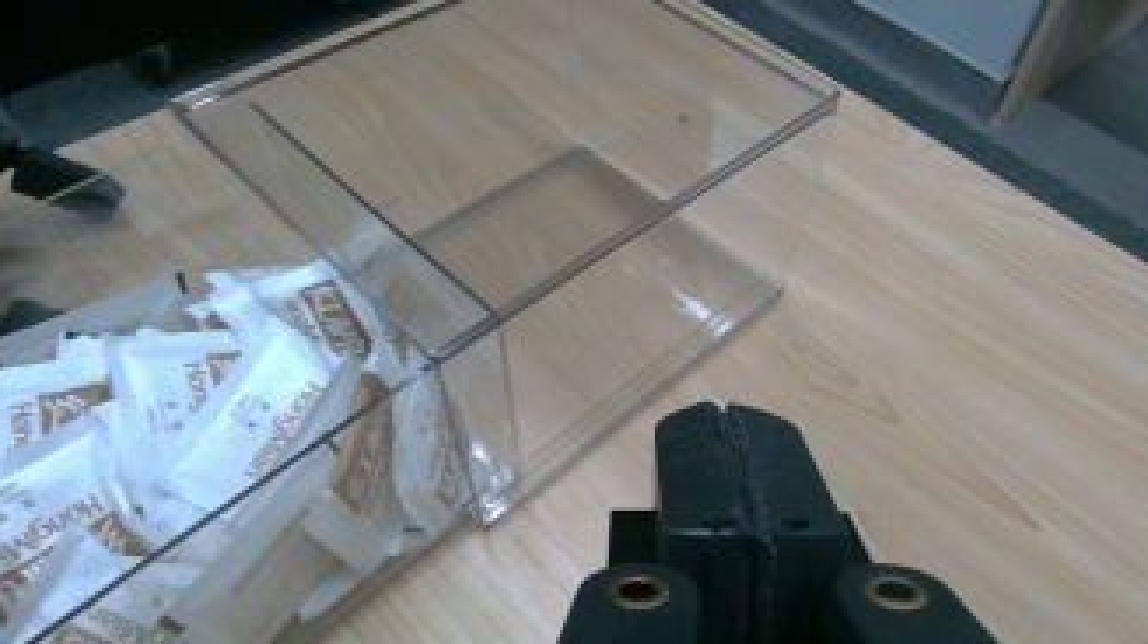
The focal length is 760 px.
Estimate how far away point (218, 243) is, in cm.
30.9
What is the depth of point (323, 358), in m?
0.270
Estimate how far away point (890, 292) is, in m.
0.386
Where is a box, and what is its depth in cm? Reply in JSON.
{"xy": [470, 211], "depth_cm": 39.9}
